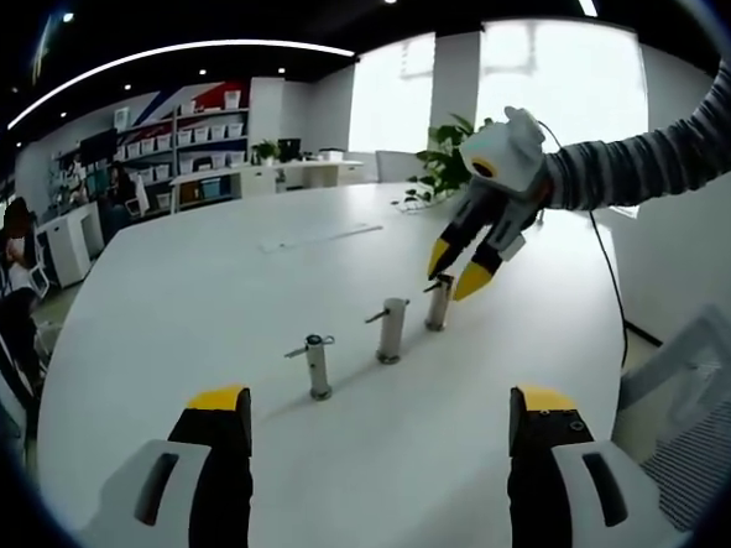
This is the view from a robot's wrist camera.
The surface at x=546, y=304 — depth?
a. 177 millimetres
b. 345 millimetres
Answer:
b
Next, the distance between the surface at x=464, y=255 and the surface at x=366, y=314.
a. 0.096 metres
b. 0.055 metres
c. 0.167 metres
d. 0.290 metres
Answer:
d
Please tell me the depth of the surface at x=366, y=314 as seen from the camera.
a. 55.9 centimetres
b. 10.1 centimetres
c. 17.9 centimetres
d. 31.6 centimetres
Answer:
d
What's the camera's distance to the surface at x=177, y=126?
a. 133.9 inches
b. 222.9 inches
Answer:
a
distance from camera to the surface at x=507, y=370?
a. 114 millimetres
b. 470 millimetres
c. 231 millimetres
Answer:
c
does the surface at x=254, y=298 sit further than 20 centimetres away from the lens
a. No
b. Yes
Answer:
b
